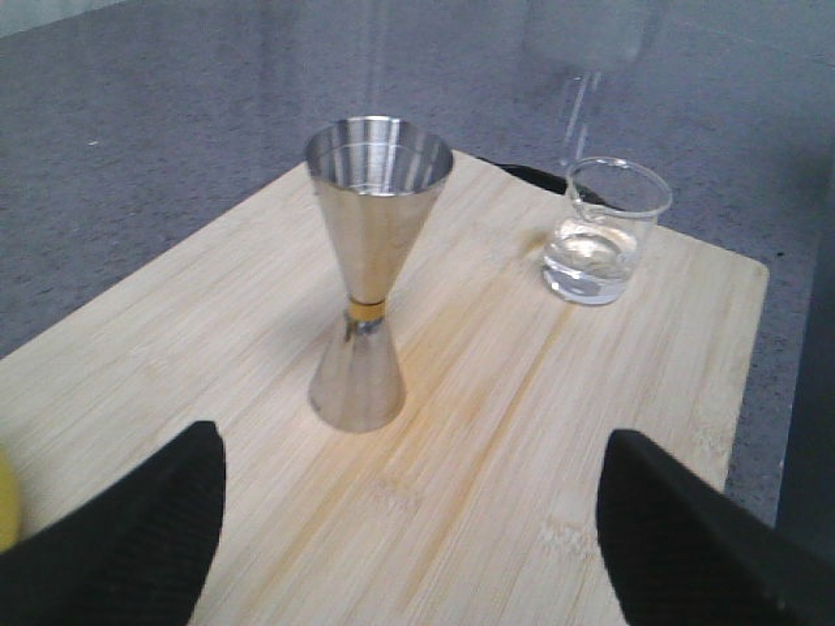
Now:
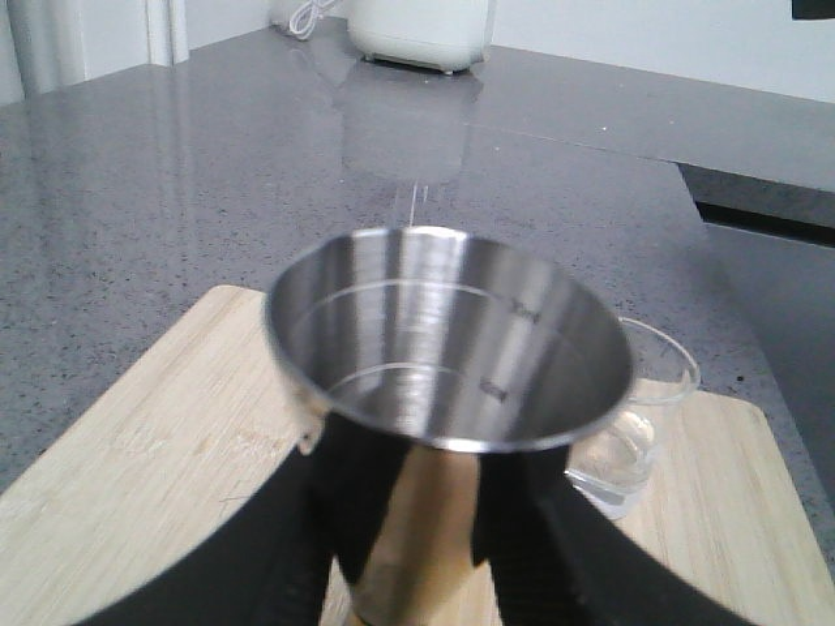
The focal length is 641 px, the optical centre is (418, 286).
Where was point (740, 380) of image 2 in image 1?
[779, 255]
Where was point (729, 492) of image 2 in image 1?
[699, 310]
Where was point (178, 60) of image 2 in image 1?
out of view
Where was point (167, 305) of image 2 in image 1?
hidden
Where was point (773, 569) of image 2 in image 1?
[701, 355]
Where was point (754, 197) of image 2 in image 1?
out of view
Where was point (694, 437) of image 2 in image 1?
[694, 274]
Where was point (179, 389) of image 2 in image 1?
hidden
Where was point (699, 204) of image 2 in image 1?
out of view
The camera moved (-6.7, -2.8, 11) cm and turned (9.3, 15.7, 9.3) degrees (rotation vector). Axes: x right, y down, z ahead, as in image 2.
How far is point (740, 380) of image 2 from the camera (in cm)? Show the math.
In image 1: (779, 255)
Lens distortion: small
With the camera's turn undone = (779, 255) rotated by (-9.3, -15.7, -9.3) degrees = (574, 319)
Disparity in x = 574 - 740 = -166 px
Pixels from centre = 574 - 418 = 156 px
Depth = (focal length * move right - pixels from centre * move ahead) / disparity = (641 * (-6.7) - 156 * 11) / (-166) = (-4294.7 - 1716) / (-166) = -6010.7 / (-166) = 36.2 cm
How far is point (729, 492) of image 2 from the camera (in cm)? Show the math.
In image 1: (699, 310)
Lens distortion: small
With the camera's turn undone = (699, 310) rotated by (-9.3, -15.7, -9.3) degrees = (519, 380)
Disparity in x = 519 - 729 = -210 px
Pixels from centre = 519 - 418 = 101 px
Depth = (focal length * move right - pixels from centre * move ahead) / disparity = (641 * (-6.7) - 101 * 11) / (-210) = (-4294.7 - 1111) / (-210) = -5405.7 / (-210) = 25.7 cm
